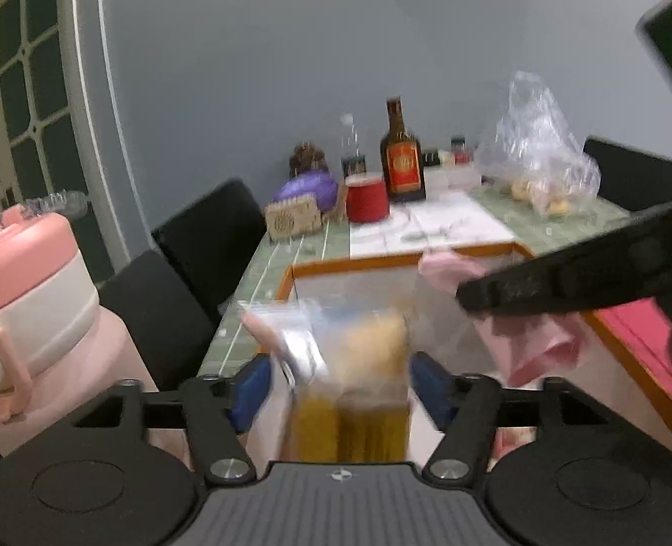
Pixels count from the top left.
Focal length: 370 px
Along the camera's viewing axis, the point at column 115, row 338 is 11.5 cm out.
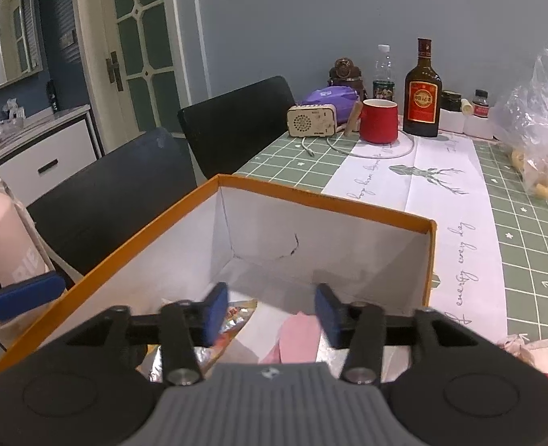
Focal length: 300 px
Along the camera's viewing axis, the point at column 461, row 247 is 34.2 cm out.
